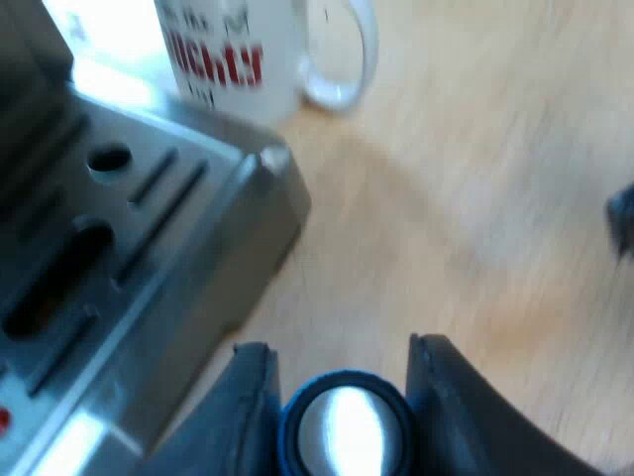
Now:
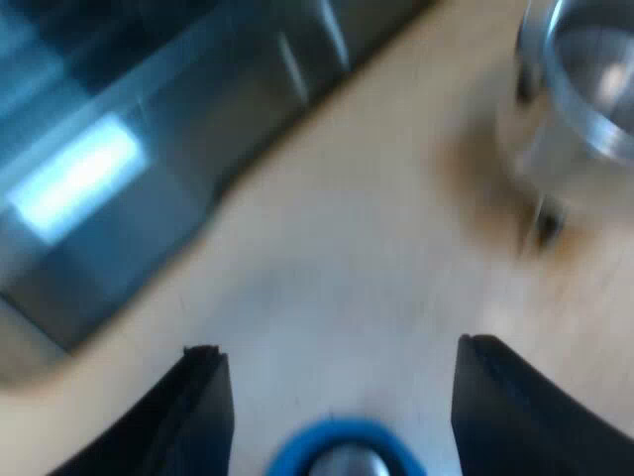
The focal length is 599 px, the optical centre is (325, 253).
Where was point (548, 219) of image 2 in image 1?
out of view
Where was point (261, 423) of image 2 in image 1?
out of view
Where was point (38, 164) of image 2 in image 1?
out of view
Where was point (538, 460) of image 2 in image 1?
on the gripper
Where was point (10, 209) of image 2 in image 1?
out of view
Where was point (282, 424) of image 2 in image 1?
out of view
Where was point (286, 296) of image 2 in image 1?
out of view
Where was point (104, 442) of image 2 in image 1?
on the gripper
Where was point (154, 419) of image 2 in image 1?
on the gripper
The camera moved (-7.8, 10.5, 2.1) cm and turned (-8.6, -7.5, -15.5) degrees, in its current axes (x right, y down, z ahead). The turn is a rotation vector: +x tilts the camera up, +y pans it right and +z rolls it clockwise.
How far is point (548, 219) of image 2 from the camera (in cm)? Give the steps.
In image 1: out of view, so can't triangulate
Depth by eye: about 21.5 cm
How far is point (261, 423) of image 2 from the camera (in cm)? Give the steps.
In image 1: out of view, so can't triangulate
Depth by eye: about 18.7 cm
